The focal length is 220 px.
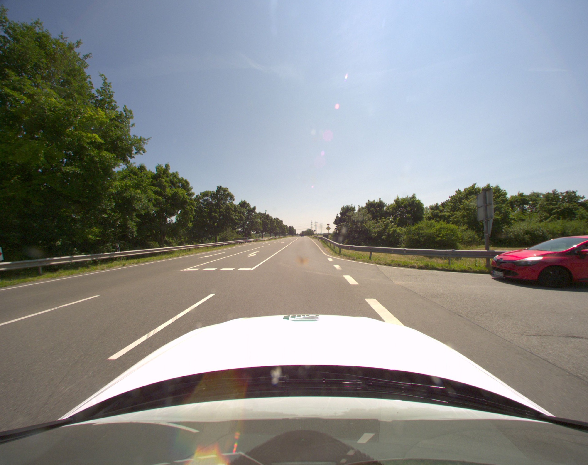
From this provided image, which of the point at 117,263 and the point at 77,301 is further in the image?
the point at 117,263

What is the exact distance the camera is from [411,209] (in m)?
39.2

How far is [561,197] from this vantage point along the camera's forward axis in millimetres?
39153

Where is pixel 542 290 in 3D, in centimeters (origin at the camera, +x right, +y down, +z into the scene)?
(623, 150, 560)

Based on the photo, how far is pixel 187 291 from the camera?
240 inches

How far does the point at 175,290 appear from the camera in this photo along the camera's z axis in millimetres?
6125

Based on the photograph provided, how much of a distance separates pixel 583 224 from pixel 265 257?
140 ft

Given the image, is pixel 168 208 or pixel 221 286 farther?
pixel 168 208

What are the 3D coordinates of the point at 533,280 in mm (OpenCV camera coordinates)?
(6620, 1360, 6190)

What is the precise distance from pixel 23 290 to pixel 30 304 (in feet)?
8.67

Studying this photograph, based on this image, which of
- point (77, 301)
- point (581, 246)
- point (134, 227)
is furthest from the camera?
point (134, 227)

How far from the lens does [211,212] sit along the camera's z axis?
32.6m

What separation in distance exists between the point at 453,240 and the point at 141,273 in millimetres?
30483

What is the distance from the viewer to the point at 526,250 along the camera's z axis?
687 centimetres

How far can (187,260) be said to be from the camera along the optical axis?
14387 millimetres

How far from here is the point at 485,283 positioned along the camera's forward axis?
6499 millimetres

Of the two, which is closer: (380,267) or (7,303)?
(7,303)

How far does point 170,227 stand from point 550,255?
23730mm

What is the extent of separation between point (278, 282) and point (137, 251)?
16.2m

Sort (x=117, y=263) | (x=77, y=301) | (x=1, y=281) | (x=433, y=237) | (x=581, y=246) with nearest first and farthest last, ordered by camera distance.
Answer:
(x=77, y=301) < (x=581, y=246) < (x=1, y=281) < (x=117, y=263) < (x=433, y=237)

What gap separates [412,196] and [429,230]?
15.5 meters

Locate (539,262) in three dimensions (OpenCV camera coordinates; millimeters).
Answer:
(6715, 869, 6129)

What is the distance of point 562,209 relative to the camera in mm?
36472
